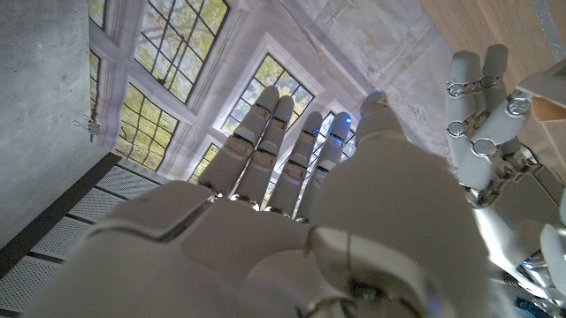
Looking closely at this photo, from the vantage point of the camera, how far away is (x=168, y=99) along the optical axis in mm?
582

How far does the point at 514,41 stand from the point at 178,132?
2.665 ft

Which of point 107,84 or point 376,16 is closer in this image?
point 376,16

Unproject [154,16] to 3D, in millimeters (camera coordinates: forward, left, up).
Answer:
(468, 314, 326)

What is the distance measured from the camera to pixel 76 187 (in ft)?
3.671

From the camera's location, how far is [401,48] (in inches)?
19.84

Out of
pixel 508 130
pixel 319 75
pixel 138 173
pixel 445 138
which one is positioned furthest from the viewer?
pixel 138 173

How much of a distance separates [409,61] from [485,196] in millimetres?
468

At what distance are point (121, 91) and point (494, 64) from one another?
794 mm

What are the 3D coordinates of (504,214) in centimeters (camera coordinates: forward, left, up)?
(17.2, -19.0, -3.9)

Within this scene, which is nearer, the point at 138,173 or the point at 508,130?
the point at 508,130

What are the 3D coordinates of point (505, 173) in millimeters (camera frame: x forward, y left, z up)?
(180, -199, -7)

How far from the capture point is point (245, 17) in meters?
0.458

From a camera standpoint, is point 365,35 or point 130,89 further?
point 130,89

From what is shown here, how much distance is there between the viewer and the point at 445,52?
0.513 metres

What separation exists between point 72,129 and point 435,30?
1378 mm

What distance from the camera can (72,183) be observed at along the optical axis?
1106 mm

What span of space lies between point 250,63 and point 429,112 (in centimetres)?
54.4

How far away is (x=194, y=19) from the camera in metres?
0.466

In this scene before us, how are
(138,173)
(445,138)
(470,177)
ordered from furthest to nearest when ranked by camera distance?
(138,173) → (445,138) → (470,177)

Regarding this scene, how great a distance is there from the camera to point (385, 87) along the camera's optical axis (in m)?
0.550

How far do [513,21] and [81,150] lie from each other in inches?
62.55

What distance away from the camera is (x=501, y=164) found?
0.183m
